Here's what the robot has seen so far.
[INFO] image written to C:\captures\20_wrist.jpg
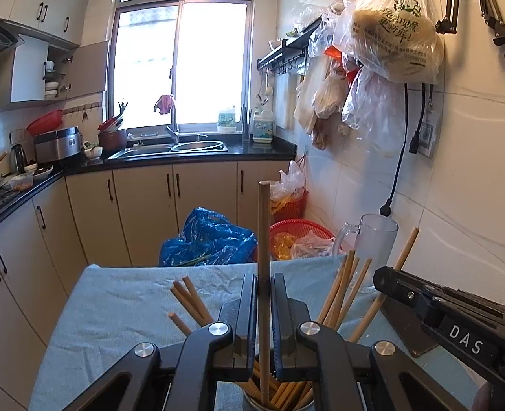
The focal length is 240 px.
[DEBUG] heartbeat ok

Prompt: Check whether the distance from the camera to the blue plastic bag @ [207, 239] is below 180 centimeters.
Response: yes

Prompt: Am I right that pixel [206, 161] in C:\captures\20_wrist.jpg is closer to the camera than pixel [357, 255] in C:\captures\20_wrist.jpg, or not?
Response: no

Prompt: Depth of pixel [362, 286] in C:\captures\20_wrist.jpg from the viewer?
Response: 44.8 centimeters

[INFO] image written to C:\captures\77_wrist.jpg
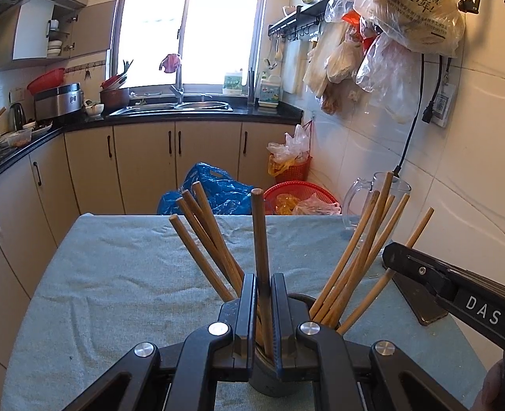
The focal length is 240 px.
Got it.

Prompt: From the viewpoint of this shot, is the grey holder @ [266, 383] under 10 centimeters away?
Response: no

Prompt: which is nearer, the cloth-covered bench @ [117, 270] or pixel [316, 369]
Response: pixel [316, 369]

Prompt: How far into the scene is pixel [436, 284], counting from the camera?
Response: 9.2 centimeters

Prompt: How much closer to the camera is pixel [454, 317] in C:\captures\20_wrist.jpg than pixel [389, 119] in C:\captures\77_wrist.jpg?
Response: 56.5 centimeters

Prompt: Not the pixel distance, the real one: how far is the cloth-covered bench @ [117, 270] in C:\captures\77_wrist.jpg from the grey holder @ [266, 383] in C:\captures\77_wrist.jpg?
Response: 28.3 centimeters

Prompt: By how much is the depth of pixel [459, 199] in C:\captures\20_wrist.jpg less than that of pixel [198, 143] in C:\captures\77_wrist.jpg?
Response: 90.4 centimeters

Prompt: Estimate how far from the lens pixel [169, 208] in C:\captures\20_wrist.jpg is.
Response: 136.2 centimeters

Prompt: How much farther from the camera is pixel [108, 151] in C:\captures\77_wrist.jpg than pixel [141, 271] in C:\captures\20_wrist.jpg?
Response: 71.6 centimeters

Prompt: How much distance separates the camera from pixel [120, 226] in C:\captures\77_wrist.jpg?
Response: 43.3 centimeters

